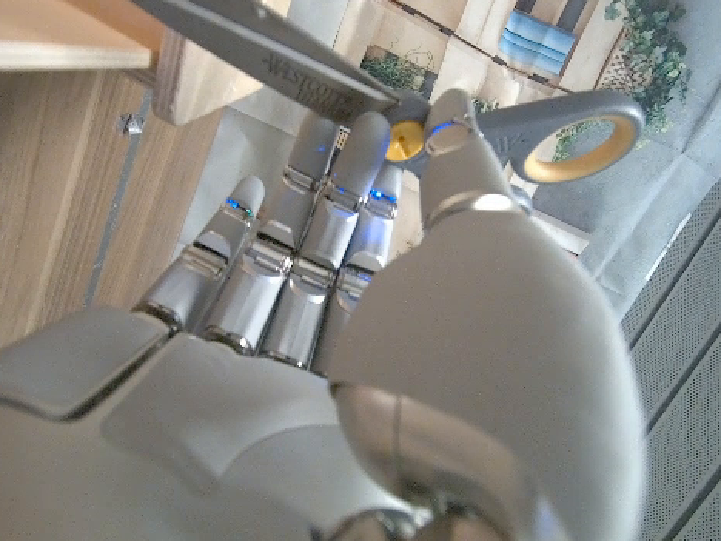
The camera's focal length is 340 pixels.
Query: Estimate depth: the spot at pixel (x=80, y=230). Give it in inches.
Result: Approx. 11.3 in.
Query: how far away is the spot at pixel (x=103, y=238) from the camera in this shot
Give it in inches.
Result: Approx. 13.1 in.
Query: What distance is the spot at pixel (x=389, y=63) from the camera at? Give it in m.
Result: Approx. 0.584 m.
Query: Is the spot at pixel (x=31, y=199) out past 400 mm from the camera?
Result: Nope.
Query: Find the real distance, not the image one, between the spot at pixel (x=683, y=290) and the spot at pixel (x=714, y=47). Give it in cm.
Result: Approx. 98.8 cm.
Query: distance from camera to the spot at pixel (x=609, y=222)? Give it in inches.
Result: Approx. 27.6 in.
